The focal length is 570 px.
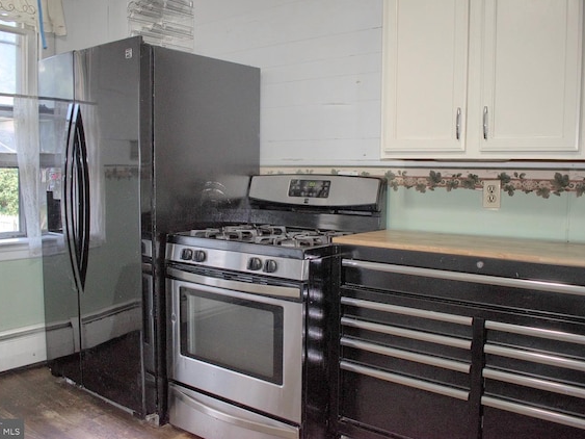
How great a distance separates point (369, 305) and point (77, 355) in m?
1.77

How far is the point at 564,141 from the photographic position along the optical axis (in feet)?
6.57

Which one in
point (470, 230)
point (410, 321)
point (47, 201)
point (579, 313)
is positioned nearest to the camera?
point (579, 313)

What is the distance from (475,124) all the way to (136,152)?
4.83 feet

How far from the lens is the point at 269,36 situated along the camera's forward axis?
10.2ft

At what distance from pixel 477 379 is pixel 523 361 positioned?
0.17m

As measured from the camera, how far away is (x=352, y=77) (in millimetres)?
2808

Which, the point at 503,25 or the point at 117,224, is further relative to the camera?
the point at 117,224

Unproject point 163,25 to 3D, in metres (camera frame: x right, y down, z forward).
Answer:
(-0.77, -1.15, 3.35)

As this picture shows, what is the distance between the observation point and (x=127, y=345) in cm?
275

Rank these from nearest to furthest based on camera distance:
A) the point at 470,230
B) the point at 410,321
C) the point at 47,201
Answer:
the point at 410,321
the point at 470,230
the point at 47,201

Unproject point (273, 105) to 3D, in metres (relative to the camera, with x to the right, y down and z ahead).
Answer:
(-0.10, -0.63, 3.12)

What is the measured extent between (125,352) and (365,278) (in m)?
1.30

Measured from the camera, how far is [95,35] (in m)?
3.96

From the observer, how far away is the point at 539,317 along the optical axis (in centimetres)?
185

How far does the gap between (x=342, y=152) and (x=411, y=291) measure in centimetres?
100

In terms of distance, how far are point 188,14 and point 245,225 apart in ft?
4.55

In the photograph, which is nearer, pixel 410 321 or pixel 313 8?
pixel 410 321

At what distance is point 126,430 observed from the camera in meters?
2.67

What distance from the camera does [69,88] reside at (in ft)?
9.65

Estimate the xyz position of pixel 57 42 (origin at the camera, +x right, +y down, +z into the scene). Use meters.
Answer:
(-1.64, -1.23, 3.92)

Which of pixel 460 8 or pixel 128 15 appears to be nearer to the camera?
pixel 460 8

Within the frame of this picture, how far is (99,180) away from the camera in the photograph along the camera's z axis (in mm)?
2796
